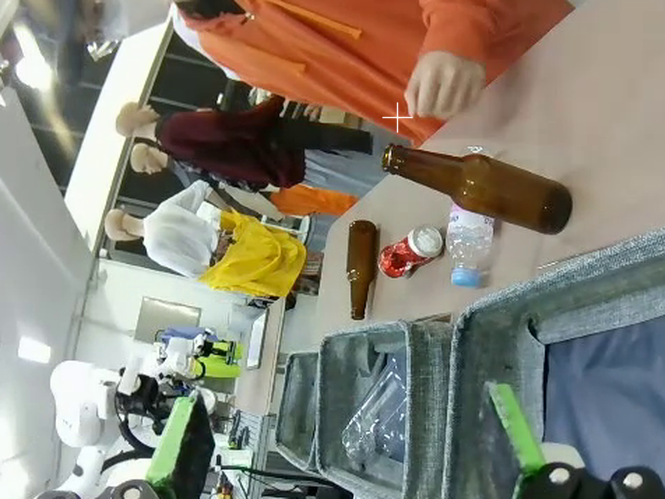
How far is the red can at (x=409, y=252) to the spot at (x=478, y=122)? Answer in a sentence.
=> The distance separating the red can at (x=409, y=252) and the spot at (x=478, y=122) is roughly 212mm.
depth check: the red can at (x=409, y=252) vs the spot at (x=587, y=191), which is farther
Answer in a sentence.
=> Depth comparison of the red can at (x=409, y=252) and the spot at (x=587, y=191): the farther is the red can at (x=409, y=252).
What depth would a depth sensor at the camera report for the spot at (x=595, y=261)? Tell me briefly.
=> The spot at (x=595, y=261) is at a depth of 308mm.
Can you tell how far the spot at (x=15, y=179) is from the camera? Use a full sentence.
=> The camera's distance to the spot at (x=15, y=179) comes out to 2936mm.
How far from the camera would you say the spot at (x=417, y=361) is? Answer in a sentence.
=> Judging by eye, the spot at (x=417, y=361) is 529mm from the camera.
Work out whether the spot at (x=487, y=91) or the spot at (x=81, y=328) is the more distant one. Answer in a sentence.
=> Between the spot at (x=81, y=328) and the spot at (x=487, y=91), the one that lies farther from the camera is the spot at (x=81, y=328).
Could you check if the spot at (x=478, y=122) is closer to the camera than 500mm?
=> Nope.
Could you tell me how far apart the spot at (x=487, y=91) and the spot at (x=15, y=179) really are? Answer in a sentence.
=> distance from the spot at (x=487, y=91) to the spot at (x=15, y=179) is roughly 3277mm
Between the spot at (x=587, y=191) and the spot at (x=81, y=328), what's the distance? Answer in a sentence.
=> The distance from the spot at (x=587, y=191) to the spot at (x=81, y=328) is 4843mm.
